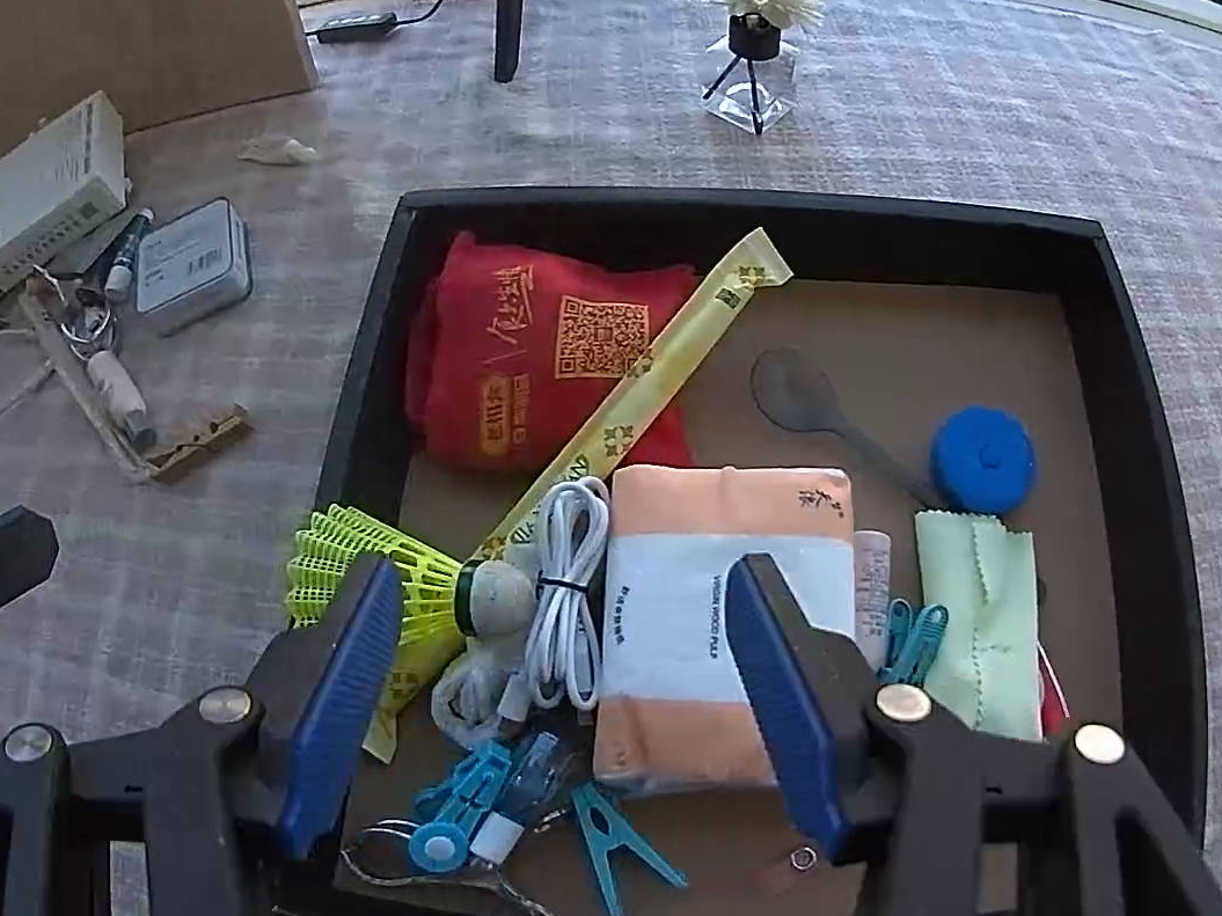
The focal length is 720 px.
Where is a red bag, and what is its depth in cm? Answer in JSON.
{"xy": [524, 337], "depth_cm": 27.9}
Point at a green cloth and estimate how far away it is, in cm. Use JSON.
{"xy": [974, 568], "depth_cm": 23.9}
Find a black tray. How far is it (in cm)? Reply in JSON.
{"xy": [839, 237], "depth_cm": 30.4}
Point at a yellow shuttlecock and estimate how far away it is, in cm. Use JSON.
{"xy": [485, 599], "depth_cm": 21.8}
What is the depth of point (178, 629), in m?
0.282
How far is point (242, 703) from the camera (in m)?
0.073
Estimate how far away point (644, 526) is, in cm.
23.4
